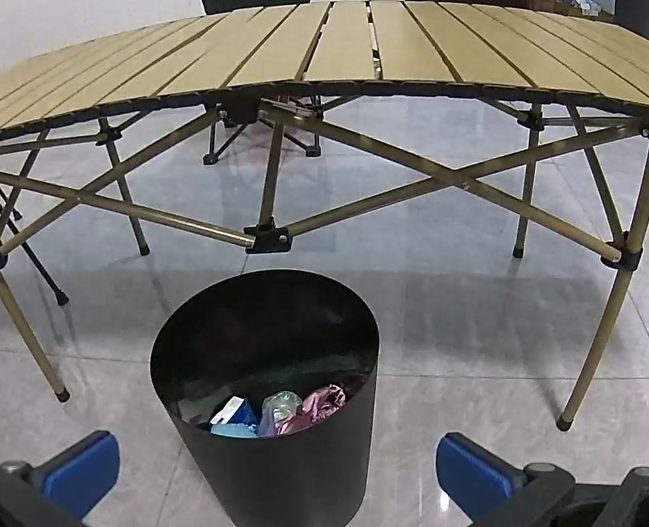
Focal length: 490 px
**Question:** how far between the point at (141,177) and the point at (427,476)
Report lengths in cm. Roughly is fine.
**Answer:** About 120 cm.

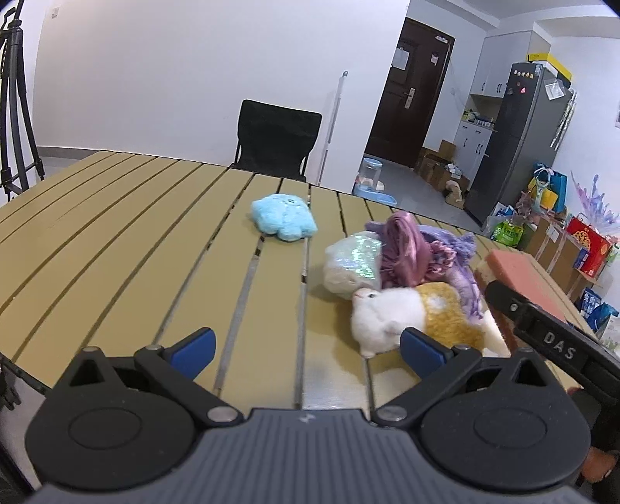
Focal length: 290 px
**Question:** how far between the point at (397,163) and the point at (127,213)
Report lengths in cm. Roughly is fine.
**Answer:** About 410 cm.

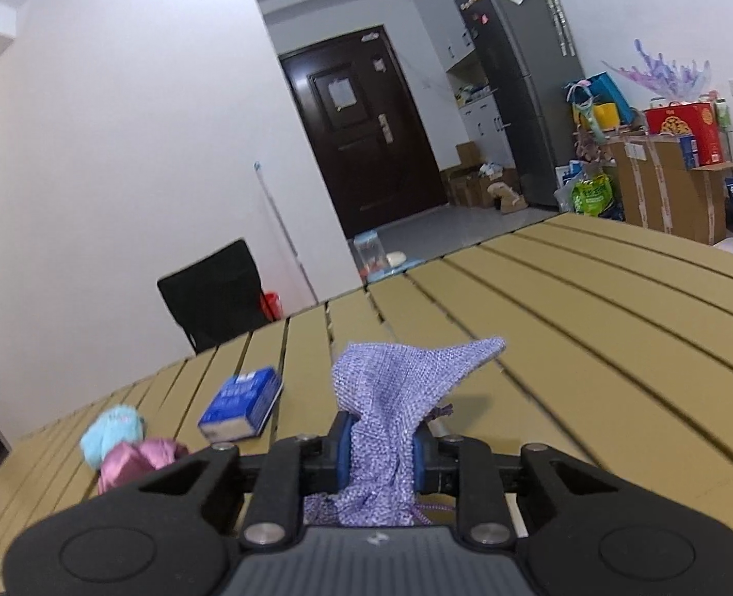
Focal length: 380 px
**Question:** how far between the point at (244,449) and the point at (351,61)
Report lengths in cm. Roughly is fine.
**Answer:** About 420 cm.

